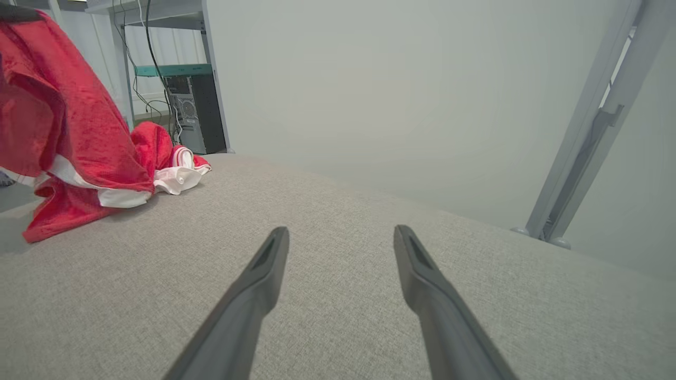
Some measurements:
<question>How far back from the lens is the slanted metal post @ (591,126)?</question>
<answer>43cm.</answer>
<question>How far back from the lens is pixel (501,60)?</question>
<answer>45cm.</answer>
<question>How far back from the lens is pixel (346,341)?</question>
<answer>17cm.</answer>
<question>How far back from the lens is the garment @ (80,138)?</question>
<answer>27cm.</answer>
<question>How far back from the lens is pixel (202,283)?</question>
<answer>21cm.</answer>
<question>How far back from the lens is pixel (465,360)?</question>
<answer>6cm.</answer>
